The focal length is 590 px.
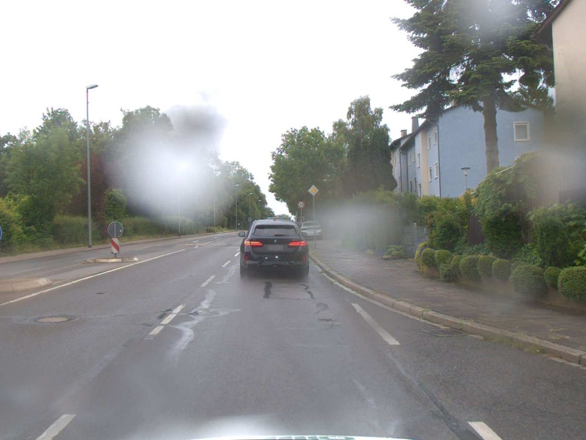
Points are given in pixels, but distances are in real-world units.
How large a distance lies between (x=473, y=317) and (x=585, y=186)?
3.65 metres

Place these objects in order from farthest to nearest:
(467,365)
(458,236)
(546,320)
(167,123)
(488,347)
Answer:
(167,123) > (458,236) > (546,320) > (488,347) > (467,365)

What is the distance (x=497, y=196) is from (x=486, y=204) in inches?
48.9

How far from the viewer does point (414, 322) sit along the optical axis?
30.0ft

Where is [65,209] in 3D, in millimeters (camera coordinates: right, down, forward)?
(-14441, -659, 37064)

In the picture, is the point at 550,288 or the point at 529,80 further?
the point at 529,80

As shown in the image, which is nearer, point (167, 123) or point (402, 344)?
point (402, 344)

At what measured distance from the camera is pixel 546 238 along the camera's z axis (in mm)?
10041

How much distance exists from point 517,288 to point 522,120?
40.7 m

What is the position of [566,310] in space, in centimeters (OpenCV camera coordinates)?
(424, 133, 932)

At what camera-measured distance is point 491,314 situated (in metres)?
9.23

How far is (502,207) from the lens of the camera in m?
11.4

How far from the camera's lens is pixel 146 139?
64486 mm

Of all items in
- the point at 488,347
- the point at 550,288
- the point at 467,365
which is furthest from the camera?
the point at 550,288

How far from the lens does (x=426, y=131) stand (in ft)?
173

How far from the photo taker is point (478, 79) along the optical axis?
76.6ft

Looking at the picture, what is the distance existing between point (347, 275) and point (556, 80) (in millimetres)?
7683

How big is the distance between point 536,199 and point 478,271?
5.76 ft

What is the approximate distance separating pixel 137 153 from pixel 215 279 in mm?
51309

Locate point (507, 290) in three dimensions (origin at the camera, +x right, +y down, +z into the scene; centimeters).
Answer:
(406, 127, 1135)

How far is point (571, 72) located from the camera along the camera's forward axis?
15992 mm

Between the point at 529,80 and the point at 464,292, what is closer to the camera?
the point at 464,292

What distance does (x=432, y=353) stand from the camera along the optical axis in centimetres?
683
